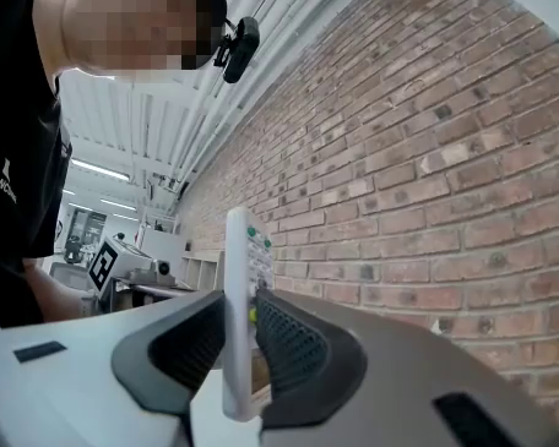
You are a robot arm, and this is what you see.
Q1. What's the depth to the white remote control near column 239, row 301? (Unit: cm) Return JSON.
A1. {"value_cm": 10.8}

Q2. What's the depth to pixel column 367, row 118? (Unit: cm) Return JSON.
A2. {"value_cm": 53.8}

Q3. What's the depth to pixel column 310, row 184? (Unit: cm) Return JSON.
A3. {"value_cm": 70.0}

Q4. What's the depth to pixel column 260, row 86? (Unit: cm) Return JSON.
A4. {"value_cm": 119.6}

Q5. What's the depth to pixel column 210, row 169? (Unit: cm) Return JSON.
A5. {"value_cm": 201.4}

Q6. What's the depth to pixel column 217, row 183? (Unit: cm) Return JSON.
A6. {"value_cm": 165.1}

